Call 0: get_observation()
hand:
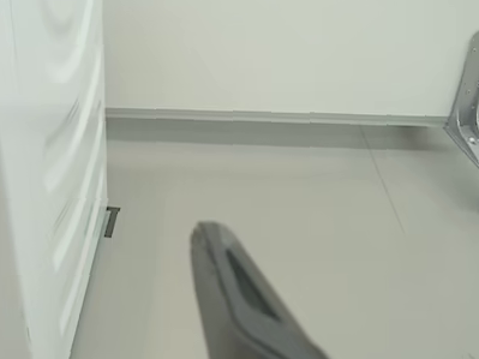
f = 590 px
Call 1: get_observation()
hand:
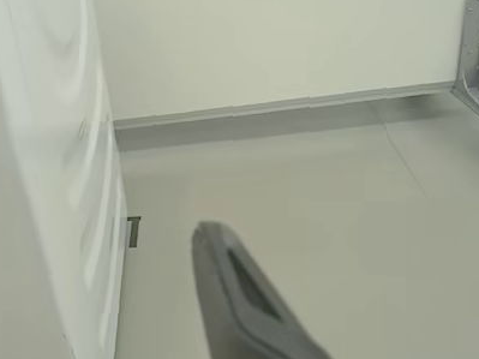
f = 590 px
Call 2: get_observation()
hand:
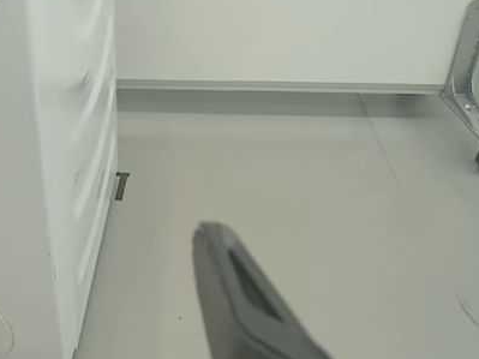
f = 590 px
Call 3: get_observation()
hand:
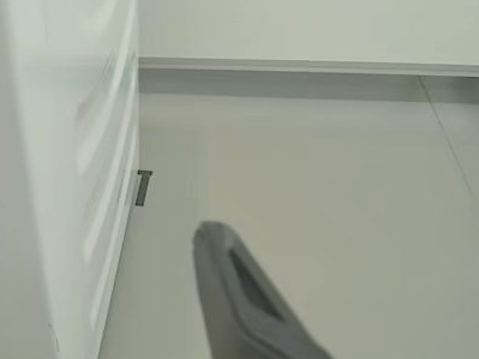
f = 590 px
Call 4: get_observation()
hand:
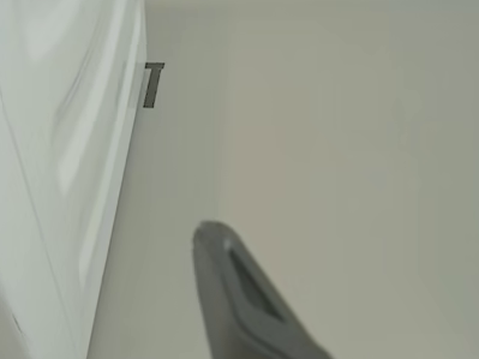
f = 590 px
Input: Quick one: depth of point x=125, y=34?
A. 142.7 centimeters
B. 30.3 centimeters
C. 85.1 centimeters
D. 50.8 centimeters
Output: D
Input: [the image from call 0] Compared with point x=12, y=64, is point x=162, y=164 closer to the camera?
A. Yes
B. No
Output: B
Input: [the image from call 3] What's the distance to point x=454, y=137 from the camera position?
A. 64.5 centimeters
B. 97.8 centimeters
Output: B
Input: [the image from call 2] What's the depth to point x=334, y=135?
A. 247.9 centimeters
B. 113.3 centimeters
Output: B
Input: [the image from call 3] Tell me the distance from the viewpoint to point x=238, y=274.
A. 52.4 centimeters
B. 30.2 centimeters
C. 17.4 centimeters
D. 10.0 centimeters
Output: D
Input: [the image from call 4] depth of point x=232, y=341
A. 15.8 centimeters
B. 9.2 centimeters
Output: B
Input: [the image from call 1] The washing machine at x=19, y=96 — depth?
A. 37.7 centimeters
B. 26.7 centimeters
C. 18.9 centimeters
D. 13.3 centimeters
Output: A
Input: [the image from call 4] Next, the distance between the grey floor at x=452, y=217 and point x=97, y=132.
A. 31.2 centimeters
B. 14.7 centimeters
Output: A
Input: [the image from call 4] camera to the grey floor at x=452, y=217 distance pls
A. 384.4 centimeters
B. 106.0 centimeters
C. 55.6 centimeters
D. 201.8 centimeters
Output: C
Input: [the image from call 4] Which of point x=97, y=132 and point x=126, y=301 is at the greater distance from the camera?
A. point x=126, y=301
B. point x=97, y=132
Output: A
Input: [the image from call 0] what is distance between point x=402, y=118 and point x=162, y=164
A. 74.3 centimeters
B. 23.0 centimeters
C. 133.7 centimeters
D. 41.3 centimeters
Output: D
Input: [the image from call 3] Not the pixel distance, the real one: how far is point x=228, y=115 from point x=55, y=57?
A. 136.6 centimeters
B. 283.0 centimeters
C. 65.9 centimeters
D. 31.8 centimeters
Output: C
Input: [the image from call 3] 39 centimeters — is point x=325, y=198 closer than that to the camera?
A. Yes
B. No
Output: B
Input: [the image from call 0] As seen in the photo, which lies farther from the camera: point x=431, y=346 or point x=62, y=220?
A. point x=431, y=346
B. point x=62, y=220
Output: A
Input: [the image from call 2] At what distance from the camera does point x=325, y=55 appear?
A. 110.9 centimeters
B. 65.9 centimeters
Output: A
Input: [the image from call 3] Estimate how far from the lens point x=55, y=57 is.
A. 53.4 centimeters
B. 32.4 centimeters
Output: B
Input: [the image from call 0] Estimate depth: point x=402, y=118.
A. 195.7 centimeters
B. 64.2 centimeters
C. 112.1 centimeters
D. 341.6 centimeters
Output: C
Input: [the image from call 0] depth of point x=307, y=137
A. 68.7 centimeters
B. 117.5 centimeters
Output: B
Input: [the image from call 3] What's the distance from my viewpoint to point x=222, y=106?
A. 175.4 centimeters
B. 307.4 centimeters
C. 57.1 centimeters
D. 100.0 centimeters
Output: D
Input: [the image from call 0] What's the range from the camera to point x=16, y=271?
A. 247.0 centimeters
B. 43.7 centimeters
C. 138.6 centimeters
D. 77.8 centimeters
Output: B
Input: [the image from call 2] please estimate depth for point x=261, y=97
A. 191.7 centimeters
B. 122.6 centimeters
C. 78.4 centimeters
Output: B
